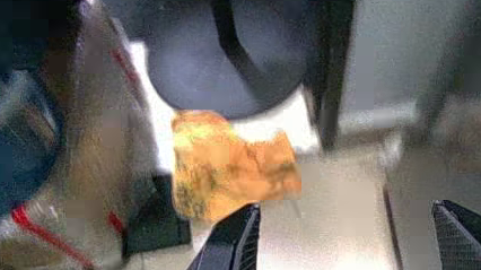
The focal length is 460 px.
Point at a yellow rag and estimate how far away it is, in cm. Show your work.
Pixel: (232, 179)
Edges: (171, 168), (295, 166)
Size in pixels = √((295 - 171)² + (168 - 166)²) = 124 px
True size ≈ 21.7 cm
Depth = focal length · true size / size in pixels = 460 · 21.7 / 124 = 80.5 cm
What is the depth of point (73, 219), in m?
0.590
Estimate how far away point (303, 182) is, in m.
0.840
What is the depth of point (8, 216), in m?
0.517
